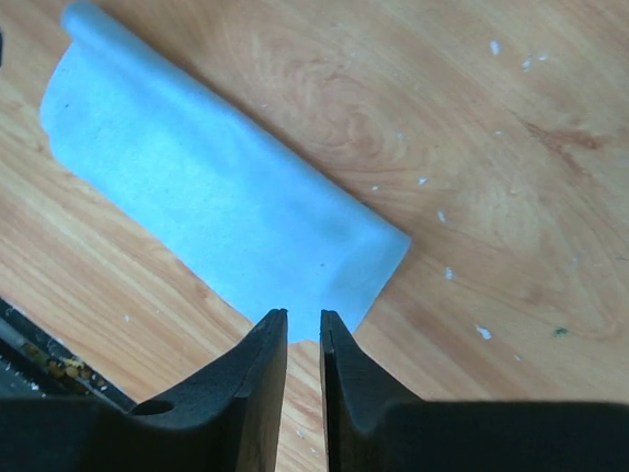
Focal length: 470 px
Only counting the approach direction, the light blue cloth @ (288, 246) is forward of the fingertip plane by 4 centimetres.
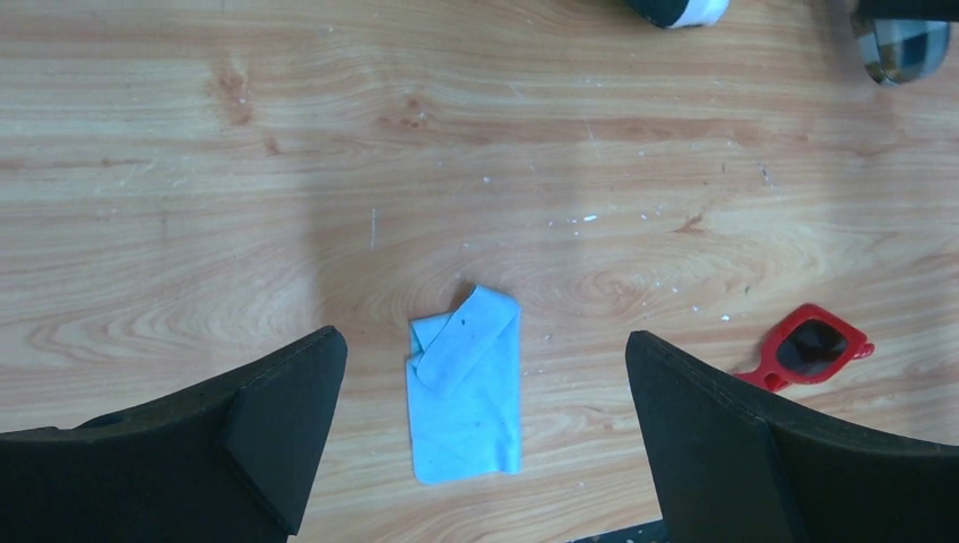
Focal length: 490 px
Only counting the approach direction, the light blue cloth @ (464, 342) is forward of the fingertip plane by 7 centimetres.
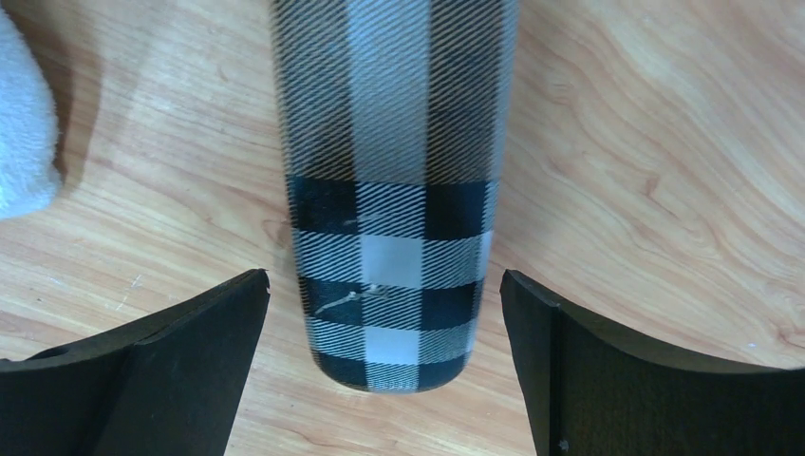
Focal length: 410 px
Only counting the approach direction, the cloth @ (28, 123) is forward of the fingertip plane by 1 centimetre.
